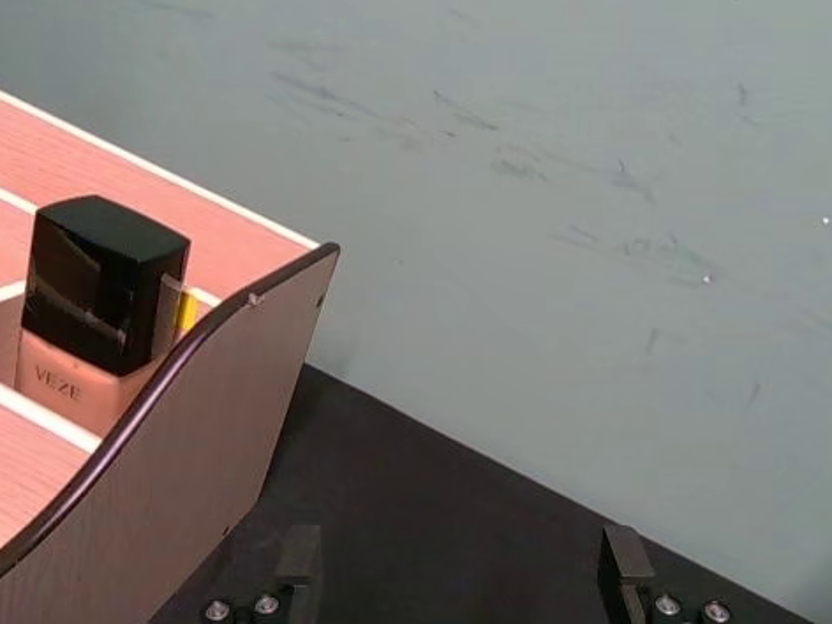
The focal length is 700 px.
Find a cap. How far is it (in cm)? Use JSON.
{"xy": [106, 267], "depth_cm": 19.3}
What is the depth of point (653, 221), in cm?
37.2
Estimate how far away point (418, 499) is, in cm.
37.3
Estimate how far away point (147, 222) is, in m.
0.211
